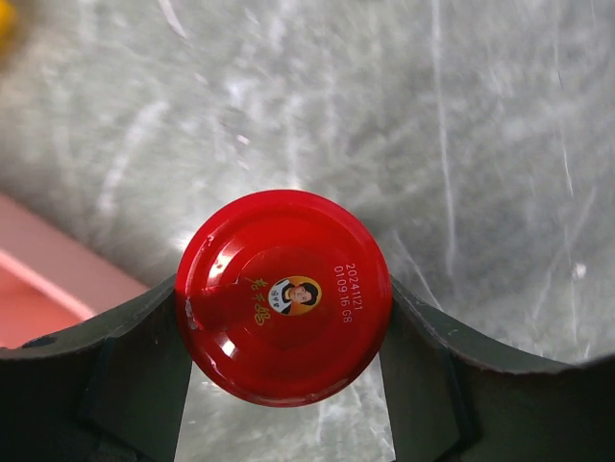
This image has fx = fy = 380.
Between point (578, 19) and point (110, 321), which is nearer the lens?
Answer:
point (110, 321)
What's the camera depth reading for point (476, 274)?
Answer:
25.3 centimetres
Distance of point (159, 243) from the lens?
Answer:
28.7 centimetres
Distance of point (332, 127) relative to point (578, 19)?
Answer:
16.9 centimetres
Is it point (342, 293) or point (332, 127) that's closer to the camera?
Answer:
point (342, 293)
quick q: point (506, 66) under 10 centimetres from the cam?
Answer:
no
